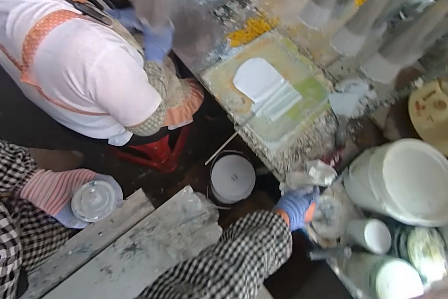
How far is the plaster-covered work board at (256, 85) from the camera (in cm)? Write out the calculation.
Opposite edges: (219, 61), (285, 141)
Physical size ≈ 37.1 cm
Size in the image = √((285 - 219)² + (141 - 61)²) = 104 px
Focal length ≈ 220 px
Distance from the camera = focal length × physical size / size in the image = 220 × 37.1 / 104 = 78.5 cm
